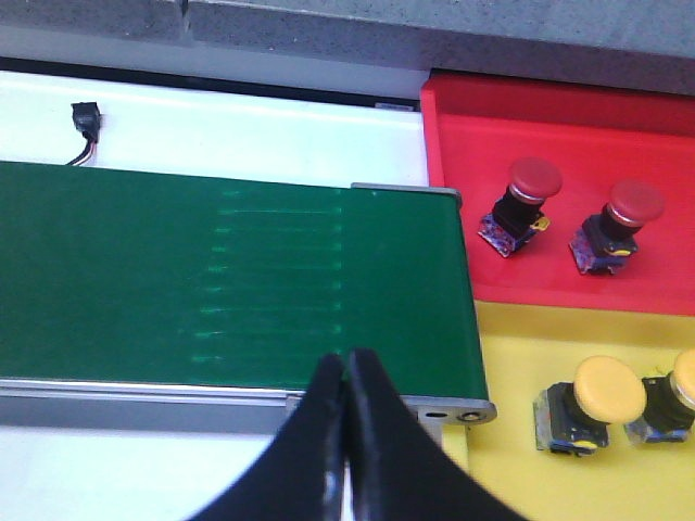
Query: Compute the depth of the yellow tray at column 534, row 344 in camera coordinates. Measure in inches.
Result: Around 15.2 in.
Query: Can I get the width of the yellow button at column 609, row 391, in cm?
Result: Around 3.6 cm.
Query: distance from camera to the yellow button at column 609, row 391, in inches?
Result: Around 11.3 in.
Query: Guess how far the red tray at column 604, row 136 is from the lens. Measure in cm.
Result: Around 53.1 cm.
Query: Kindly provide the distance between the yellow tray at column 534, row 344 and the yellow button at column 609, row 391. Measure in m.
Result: Around 0.099 m.
